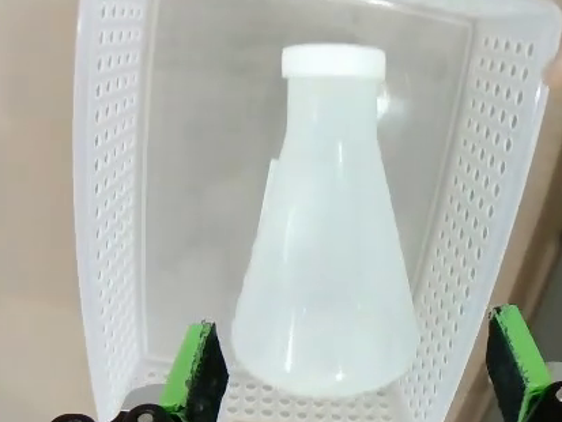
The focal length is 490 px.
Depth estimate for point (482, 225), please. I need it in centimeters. About 23.6 cm.
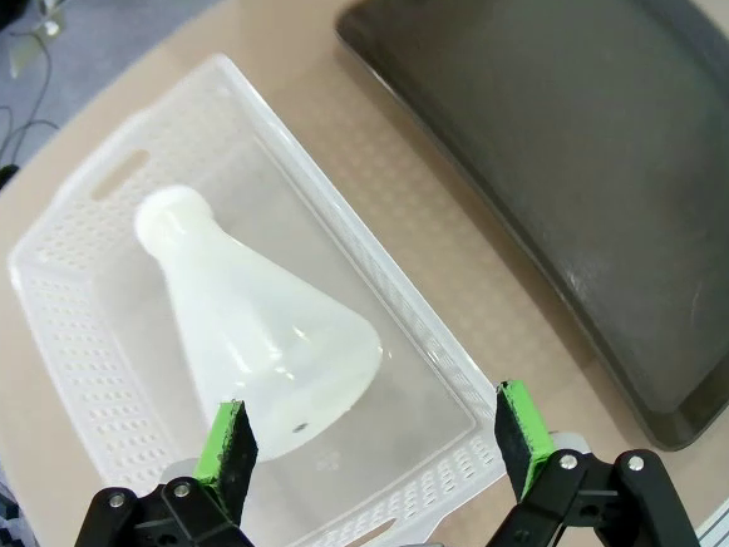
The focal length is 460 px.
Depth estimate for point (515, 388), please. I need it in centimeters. About 12.6 cm.
